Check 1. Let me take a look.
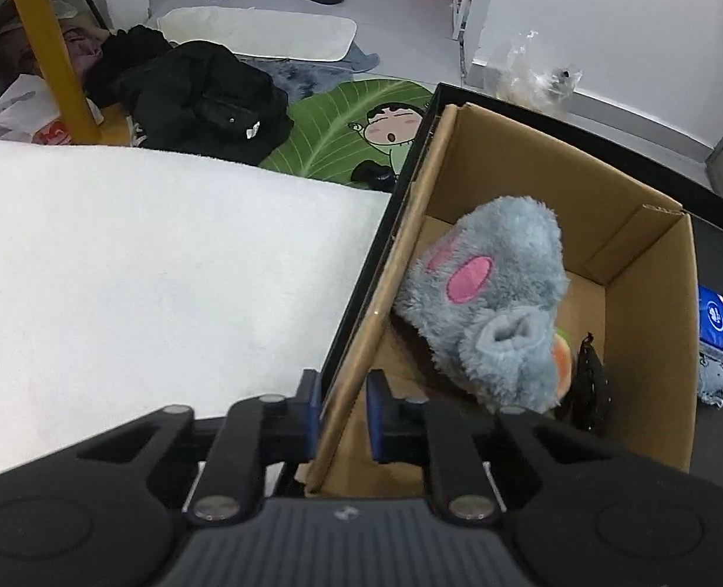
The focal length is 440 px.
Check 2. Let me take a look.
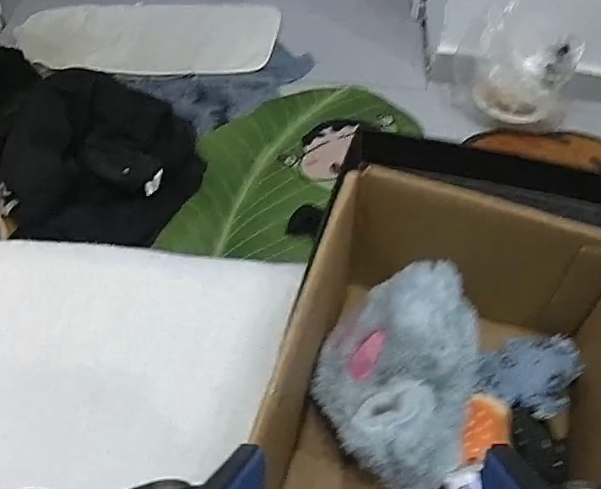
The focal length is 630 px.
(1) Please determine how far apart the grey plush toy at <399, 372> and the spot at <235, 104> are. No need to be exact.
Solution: 1005 mm.
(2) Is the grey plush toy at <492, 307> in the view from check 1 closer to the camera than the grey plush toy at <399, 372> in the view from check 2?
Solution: Yes.
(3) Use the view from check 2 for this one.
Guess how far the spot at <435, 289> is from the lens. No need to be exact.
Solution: 257 mm.
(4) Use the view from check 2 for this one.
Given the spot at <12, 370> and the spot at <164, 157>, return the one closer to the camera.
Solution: The spot at <12, 370>.
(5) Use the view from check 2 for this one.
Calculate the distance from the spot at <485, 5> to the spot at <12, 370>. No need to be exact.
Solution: 1058 mm.
